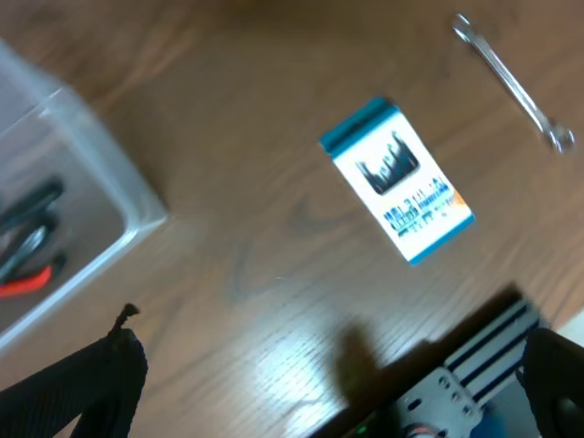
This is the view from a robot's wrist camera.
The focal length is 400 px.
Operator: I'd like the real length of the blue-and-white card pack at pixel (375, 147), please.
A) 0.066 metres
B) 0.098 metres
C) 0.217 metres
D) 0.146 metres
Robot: D) 0.146 metres
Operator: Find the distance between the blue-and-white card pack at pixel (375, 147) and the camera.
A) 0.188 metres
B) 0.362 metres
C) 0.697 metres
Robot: B) 0.362 metres
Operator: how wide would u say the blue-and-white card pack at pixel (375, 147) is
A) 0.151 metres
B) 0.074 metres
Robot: B) 0.074 metres
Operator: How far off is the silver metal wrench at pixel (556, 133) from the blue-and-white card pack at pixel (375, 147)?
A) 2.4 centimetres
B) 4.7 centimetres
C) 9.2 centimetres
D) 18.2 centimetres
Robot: D) 18.2 centimetres
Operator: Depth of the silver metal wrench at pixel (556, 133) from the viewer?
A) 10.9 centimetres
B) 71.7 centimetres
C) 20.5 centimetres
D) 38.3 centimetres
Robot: D) 38.3 centimetres
